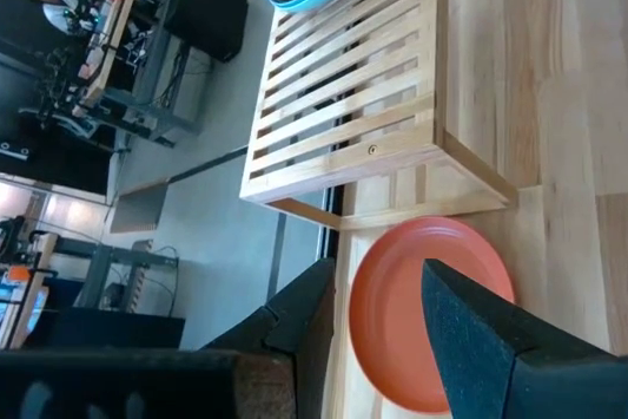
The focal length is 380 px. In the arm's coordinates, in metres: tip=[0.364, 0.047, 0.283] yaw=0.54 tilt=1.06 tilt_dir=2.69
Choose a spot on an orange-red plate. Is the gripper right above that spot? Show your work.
Orange-red plate: at (441, 241)
Where the gripper would land: (622, 354)
Offset right in the image ≈ -0.134 m
Offset up in the image ≈ 0.127 m
Image right, in the arm's axes = (cos(yaw), sin(yaw)) = (cos(0.54), sin(0.54)) = (0.858, 0.514)
Image up, in the arm's axes = (-sin(yaw), cos(yaw)) = (-0.514, 0.858)
Move = offset right × image right + offset up × image up = -0.134 × (0.858, 0.514) + 0.127 × (-0.514, 0.858) = (-0.180, 0.040) m
New position = tip + move = (0.364, 0.047) + (-0.180, 0.040) = (0.184, 0.087) m
Length of the move = √((-0.180)² + 0.040²) = 0.184 m
Lined up (within 0.02 m)? 0.184 ≥ 0.02, so no
